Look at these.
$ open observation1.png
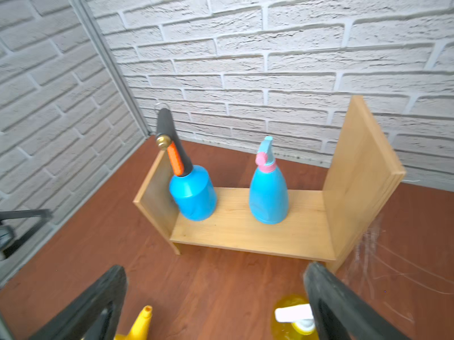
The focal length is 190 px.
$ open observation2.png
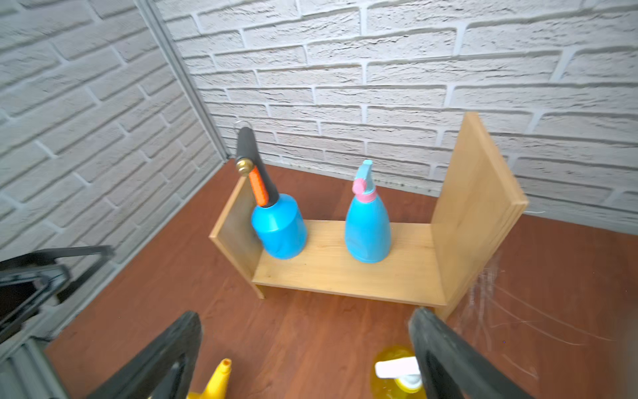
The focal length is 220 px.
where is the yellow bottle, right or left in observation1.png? left
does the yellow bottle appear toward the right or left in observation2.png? left
